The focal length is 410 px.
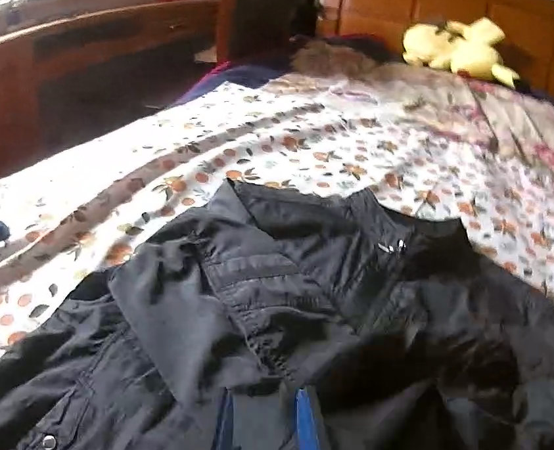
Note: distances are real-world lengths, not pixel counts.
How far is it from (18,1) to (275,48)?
3.491ft

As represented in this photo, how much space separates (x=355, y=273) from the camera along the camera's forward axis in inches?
17.65

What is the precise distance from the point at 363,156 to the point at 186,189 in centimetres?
34.8

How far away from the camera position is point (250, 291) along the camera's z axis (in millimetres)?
390

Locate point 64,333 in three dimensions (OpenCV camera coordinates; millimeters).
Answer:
(-207, 98, 344)

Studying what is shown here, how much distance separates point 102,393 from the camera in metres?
0.294

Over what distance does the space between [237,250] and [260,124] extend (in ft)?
1.453

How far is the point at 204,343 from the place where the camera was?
33.8cm

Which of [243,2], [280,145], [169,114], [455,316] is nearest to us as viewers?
[455,316]

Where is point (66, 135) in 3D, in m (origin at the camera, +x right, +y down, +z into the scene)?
(-0.712, -0.337, 1.242)

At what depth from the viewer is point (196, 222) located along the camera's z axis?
0.470 metres

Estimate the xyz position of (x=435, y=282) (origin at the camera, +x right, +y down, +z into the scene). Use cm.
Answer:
(18.2, 6.1, 43.7)

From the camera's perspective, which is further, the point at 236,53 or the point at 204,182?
the point at 236,53

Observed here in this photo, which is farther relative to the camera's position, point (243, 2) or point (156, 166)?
point (243, 2)

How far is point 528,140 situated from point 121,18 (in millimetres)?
1454

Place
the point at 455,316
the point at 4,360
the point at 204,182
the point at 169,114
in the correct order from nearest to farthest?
the point at 4,360 < the point at 455,316 < the point at 204,182 < the point at 169,114

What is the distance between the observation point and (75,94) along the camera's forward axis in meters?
1.241

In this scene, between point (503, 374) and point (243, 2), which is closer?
point (503, 374)

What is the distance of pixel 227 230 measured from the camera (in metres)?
0.471

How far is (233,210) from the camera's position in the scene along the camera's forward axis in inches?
19.94

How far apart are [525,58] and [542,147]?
2.034ft

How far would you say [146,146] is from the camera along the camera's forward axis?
76.3 centimetres

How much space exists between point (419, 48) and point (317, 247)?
4.242ft
